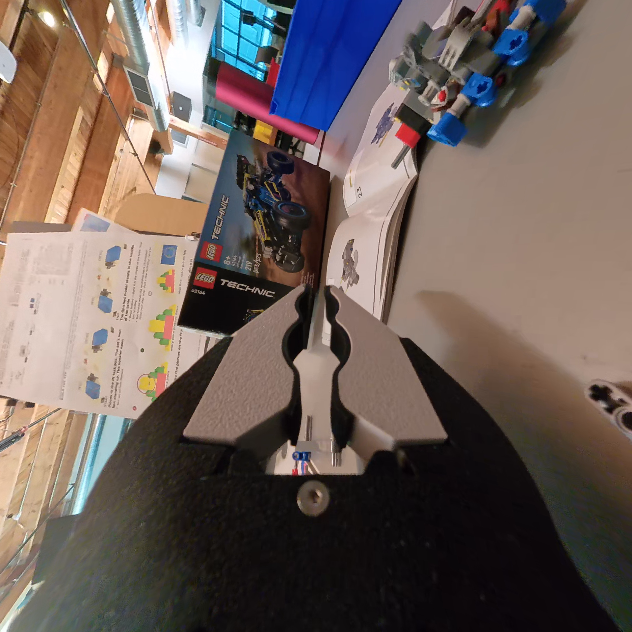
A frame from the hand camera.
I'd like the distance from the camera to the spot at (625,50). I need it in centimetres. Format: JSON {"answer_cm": 9.0}
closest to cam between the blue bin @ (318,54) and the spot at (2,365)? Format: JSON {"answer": "blue bin @ (318,54)"}
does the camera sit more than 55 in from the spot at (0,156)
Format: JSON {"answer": true}
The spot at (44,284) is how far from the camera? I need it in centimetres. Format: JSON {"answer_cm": 44.4}
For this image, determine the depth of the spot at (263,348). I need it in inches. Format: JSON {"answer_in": 3.6}
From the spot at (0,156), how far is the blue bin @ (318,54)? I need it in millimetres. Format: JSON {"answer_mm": 4638}
